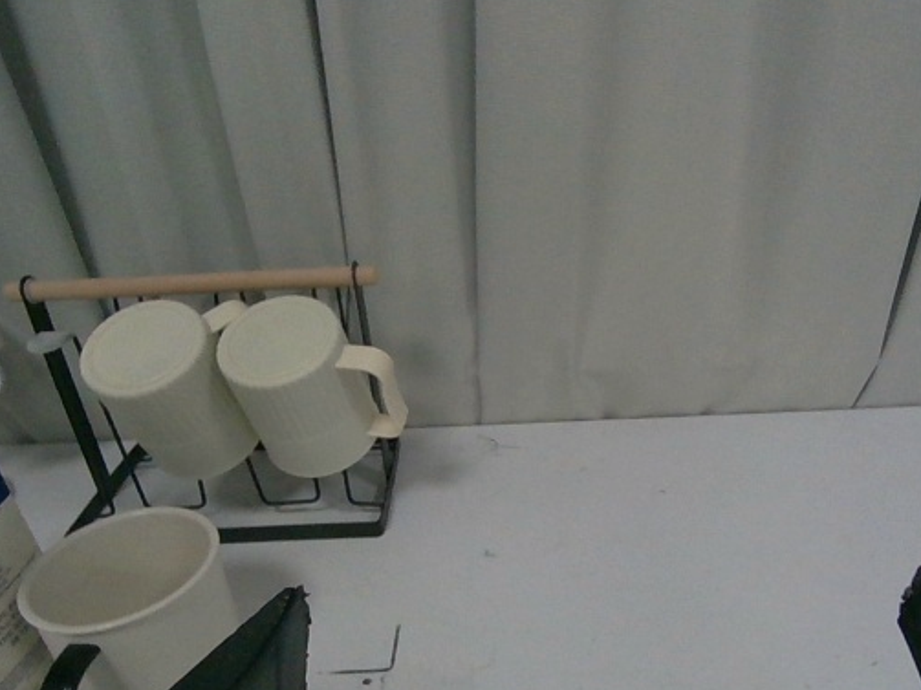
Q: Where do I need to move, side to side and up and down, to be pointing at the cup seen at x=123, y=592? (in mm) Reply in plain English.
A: About 233 millimetres left and 218 millimetres down.
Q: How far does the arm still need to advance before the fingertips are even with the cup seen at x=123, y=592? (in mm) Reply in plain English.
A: About 234 millimetres, forward only.
